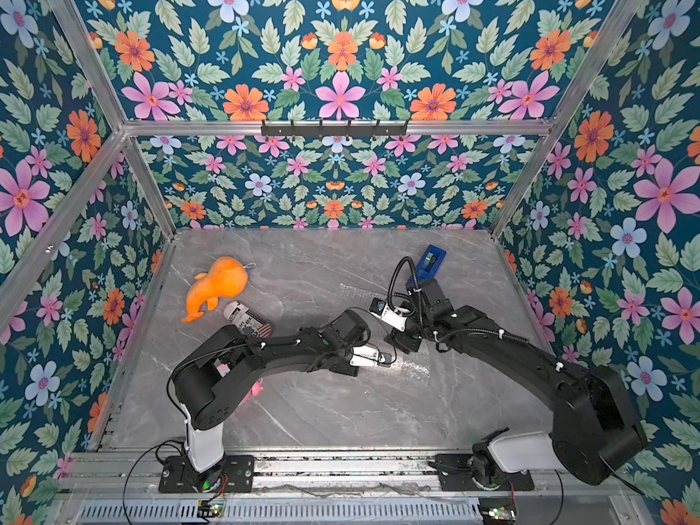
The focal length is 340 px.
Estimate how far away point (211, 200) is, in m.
1.162
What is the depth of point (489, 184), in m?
1.125
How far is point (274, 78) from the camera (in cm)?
85.7
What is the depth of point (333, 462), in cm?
78.0
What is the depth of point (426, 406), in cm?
85.0
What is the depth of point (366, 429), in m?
0.818
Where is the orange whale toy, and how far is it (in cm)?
(227, 278), 100.5 cm
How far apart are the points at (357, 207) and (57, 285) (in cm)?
87.5
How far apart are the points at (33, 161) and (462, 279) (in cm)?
114.5
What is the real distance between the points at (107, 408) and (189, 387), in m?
0.583
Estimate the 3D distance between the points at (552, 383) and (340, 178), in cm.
81.3
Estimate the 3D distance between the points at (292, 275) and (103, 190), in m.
0.576
